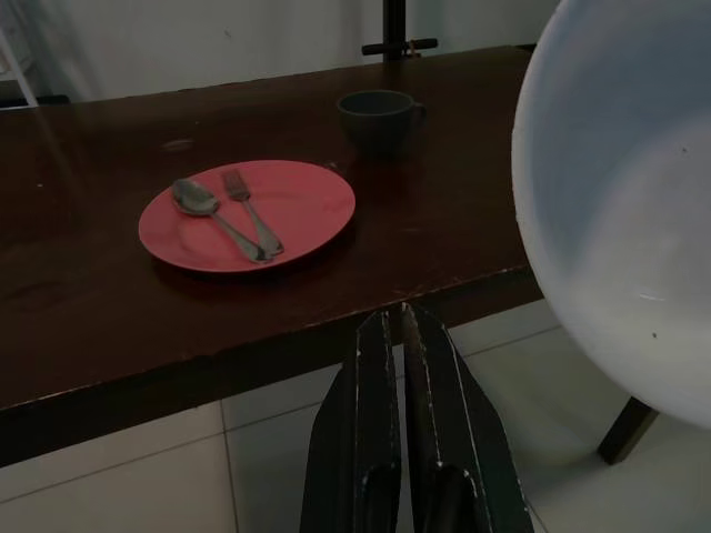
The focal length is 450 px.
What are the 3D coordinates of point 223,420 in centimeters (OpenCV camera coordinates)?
(-32.0, 36.5, 105.8)

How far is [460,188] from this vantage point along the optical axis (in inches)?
18.80

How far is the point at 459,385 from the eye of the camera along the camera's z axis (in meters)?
0.08

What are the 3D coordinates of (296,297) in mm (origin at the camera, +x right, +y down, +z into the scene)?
(-49, 25, 346)

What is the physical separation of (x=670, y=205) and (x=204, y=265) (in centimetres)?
31.4

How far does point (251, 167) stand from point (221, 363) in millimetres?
253

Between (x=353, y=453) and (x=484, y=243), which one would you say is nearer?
(x=353, y=453)

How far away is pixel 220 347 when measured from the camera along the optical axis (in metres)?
0.31

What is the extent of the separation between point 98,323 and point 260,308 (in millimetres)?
119

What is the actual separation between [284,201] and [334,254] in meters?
0.10

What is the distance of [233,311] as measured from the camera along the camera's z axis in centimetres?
33.6

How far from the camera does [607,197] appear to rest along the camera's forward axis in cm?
13.2

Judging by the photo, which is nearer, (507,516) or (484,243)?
(507,516)

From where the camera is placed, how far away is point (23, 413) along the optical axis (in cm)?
27.8

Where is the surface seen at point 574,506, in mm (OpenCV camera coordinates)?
(412, 466, 866)

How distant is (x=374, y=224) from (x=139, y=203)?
26.0 cm

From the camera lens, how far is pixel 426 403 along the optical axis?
0.07m

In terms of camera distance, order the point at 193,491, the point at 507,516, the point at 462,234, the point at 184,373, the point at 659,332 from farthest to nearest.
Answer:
the point at 193,491 → the point at 462,234 → the point at 184,373 → the point at 659,332 → the point at 507,516

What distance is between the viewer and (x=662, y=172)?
0.434 feet

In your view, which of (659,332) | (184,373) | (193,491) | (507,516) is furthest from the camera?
(193,491)

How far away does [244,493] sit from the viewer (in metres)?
0.91

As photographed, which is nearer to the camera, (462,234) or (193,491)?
(462,234)

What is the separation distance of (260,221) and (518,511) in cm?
38.2
